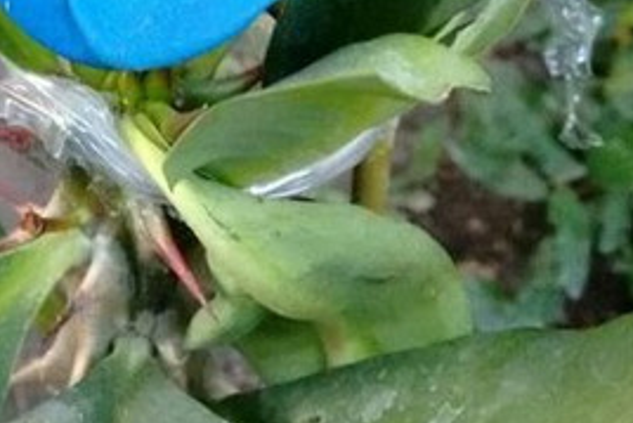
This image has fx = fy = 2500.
camera to the green leaf seen at (320, 109) distance pls
Options: 2 inches | 5 inches | 22 inches | 10 inches
10 inches
How far away from the viewer does the clear plastic wrap seen at (114, 159) sit?
Options: 20 inches | 6 inches | 11 inches | 3 inches
11 inches
Give the depth of the thorn seen at (17, 235) relative to the camera.
Options: 12 inches | 21 inches | 7 inches
12 inches
What's the 3D distance the clear plastic wrap seen at (114, 159) to the thorn seen at (17, 235), in inches? A rough figure will do.
1 inch
What is the true 3D distance from the spot at (140, 284) to the green leaf seen at (320, 109), in inches? A rough figure will do.
2 inches
Next, the distance between the spot at (343, 249) and the spot at (135, 306).
Options: 2 inches | 5 inches | 1 inch | 3 inches
2 inches
Tell me the distance from the viewpoint to the spot at (343, 249).
Options: 10 inches | 6 inches | 4 inches | 17 inches
10 inches
Say which is more distant from the camera: the spot at (140, 284) or the spot at (81, 41).
Options: the spot at (140, 284) | the spot at (81, 41)
the spot at (140, 284)
